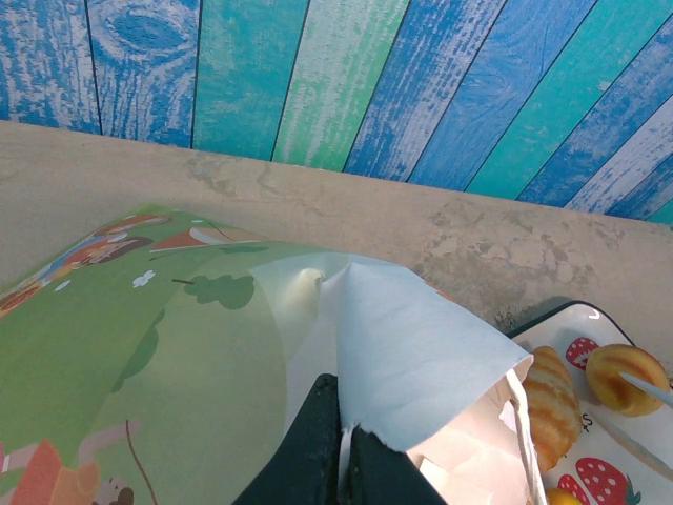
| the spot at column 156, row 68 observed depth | 0.41 m. |
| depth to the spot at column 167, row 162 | 0.44 m. |
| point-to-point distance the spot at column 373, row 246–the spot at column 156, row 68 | 0.29 m. |
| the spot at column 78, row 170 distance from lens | 0.40 m. |
